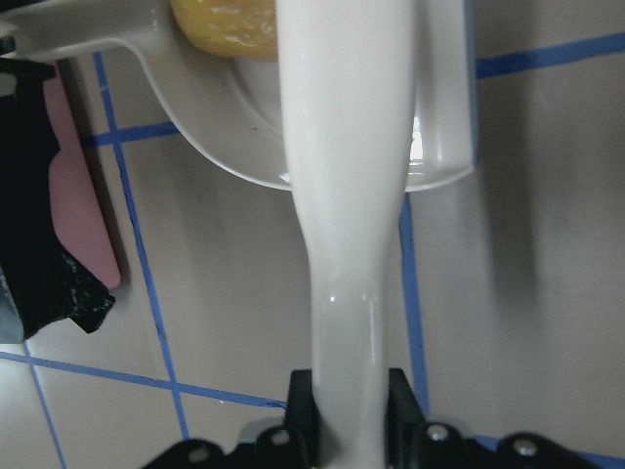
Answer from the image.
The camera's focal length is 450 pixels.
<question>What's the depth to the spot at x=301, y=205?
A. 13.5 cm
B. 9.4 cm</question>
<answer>A</answer>
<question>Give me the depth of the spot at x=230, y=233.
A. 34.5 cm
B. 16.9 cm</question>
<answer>A</answer>
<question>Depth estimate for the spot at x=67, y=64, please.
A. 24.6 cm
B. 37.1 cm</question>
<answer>B</answer>
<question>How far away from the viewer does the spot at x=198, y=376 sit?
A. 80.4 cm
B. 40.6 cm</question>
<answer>B</answer>
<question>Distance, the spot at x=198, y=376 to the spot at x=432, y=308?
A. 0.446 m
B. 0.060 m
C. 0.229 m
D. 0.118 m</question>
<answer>C</answer>
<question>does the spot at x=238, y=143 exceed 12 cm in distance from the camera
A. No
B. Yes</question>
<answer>B</answer>
